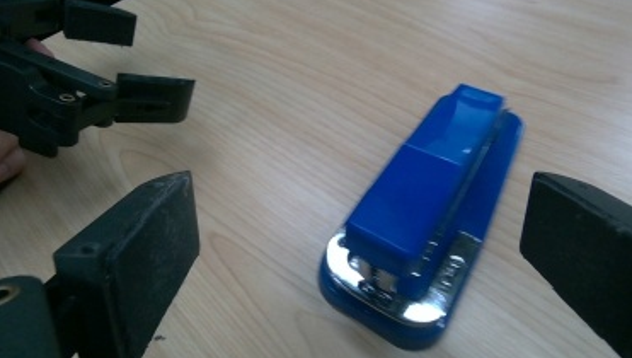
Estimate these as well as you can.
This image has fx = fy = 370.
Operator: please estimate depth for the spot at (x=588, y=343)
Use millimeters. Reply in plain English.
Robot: 138 millimeters from the camera.
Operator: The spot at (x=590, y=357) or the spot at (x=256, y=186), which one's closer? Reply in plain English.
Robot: The spot at (x=590, y=357) is nearer the lens.
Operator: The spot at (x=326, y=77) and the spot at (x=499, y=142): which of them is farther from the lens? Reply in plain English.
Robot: The spot at (x=326, y=77) is deeper.
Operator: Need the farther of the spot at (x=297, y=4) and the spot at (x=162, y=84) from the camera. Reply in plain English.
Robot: Farther: the spot at (x=297, y=4)
